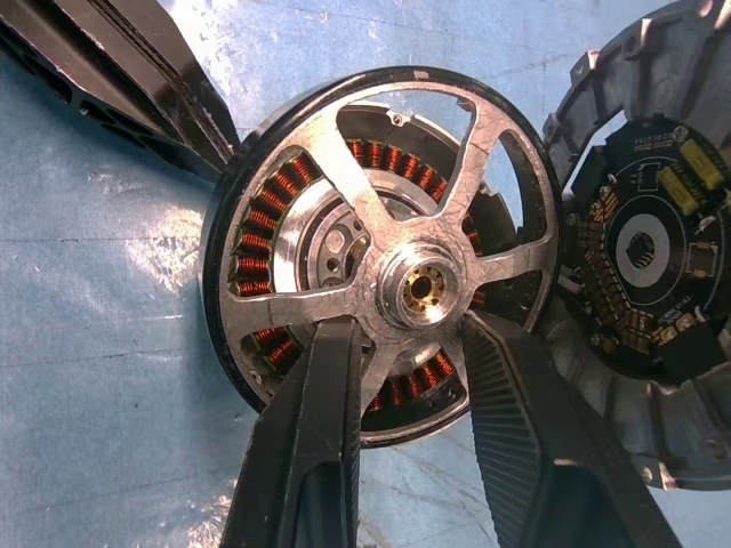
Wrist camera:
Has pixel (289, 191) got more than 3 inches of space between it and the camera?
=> yep
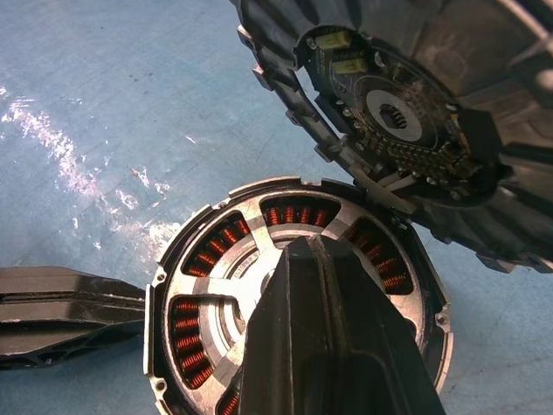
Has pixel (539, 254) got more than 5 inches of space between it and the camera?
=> nope
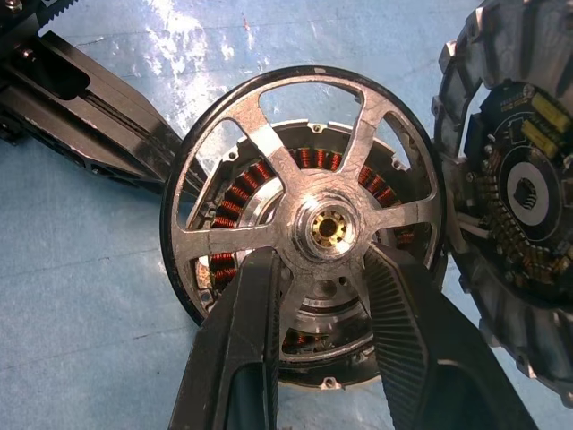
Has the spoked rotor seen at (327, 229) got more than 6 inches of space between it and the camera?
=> nope
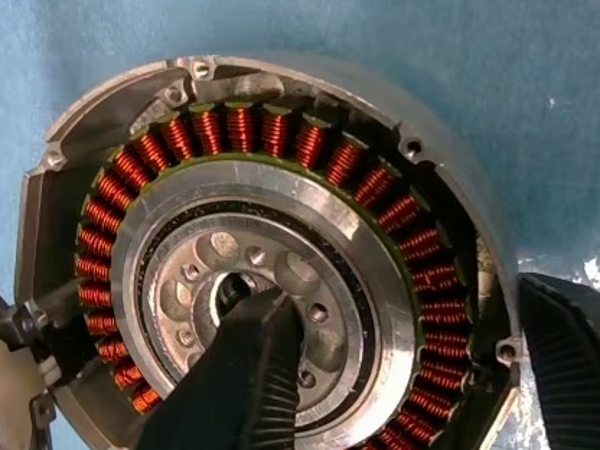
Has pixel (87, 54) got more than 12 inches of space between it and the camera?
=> nope
